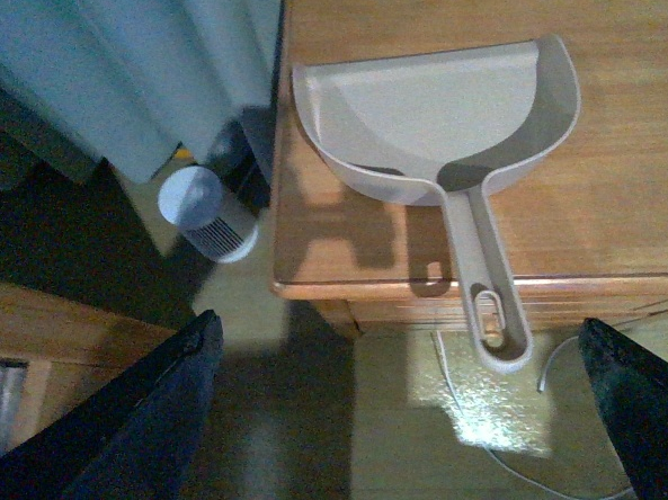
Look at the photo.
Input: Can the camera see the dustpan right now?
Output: yes
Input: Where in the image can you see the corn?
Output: I can't find the corn in this picture.
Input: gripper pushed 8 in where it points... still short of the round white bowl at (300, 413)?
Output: I can't answer that: there isn't a round white bowl in the photo.
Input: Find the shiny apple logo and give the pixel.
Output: I don't see any shiny apple logo in this image.
